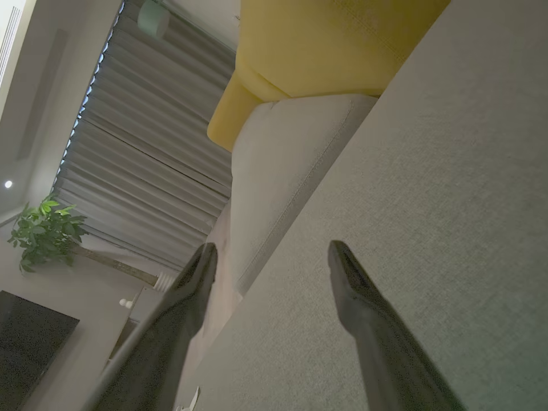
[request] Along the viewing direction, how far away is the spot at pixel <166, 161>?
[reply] 3620 mm
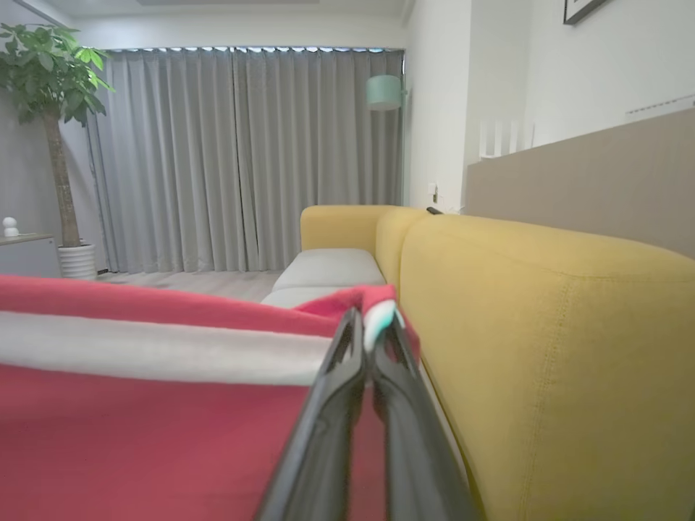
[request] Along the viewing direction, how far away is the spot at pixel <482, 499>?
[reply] 542 mm
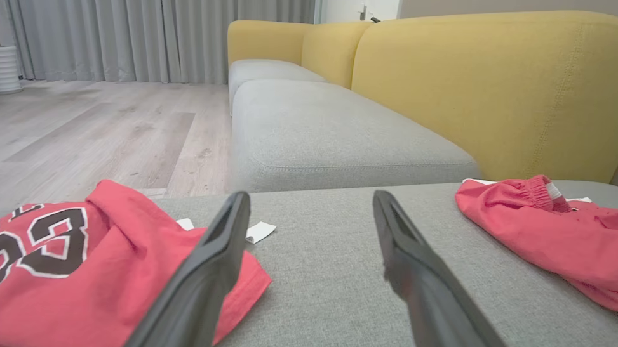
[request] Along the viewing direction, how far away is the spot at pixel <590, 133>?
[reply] 657 mm
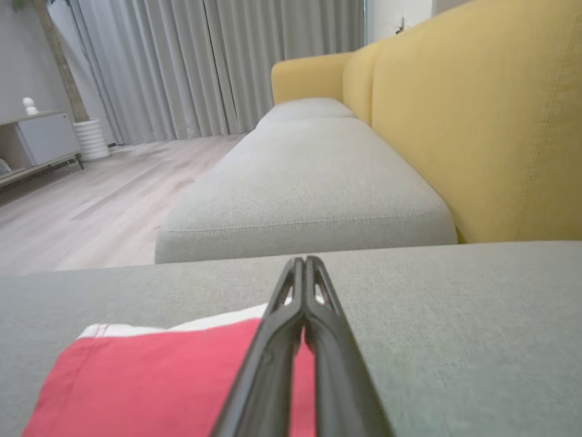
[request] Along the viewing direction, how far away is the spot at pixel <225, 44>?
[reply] 3220 mm
